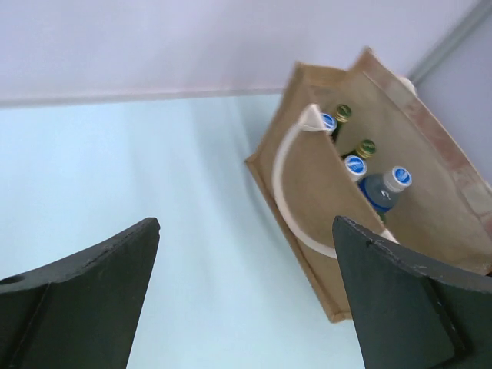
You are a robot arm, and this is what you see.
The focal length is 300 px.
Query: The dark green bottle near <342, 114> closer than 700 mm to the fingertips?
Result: Yes.
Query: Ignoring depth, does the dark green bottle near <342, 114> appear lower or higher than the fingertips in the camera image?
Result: Higher.
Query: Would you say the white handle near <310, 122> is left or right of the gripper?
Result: Right.
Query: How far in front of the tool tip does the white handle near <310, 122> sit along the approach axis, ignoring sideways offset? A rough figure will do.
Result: Around 21 cm.
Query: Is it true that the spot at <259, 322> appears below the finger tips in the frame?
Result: Yes.
